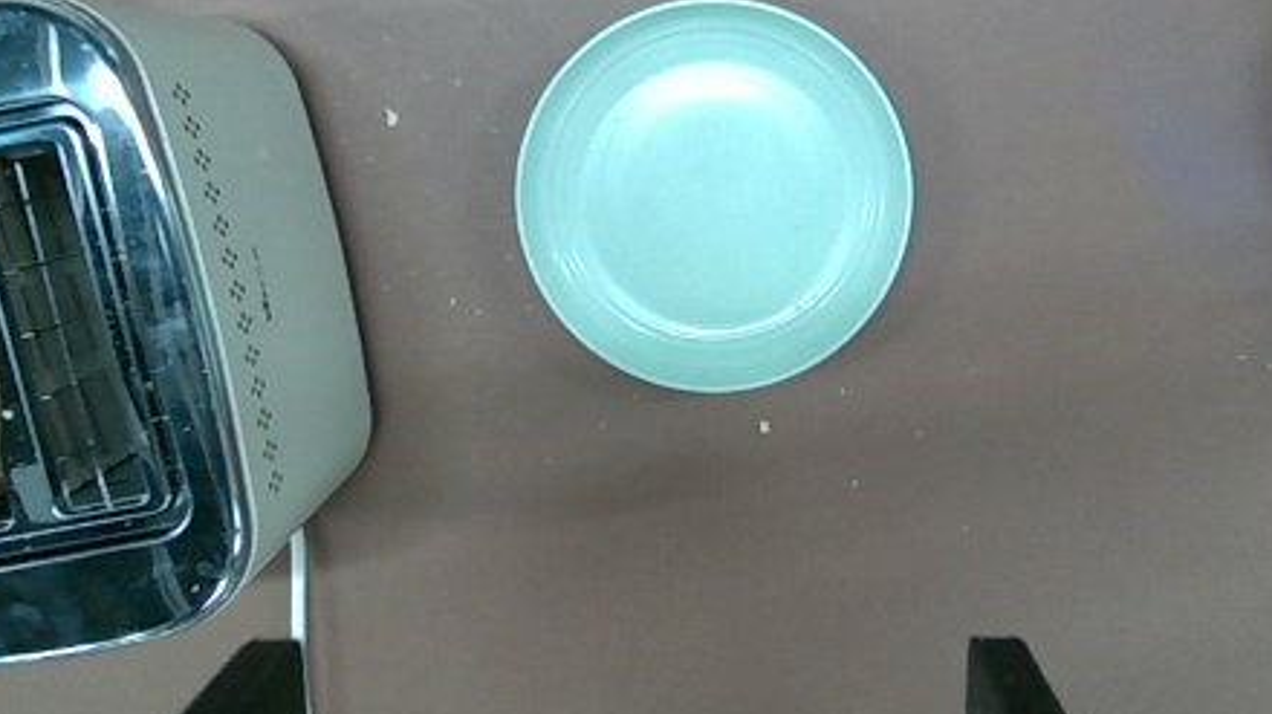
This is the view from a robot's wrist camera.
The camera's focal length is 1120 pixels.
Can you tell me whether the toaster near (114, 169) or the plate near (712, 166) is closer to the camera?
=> The toaster is closer to the camera.
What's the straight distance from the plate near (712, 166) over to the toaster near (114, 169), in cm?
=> 27.9 centimeters or so.
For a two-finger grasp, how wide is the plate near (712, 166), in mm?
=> Around 199 millimeters, I'd say.
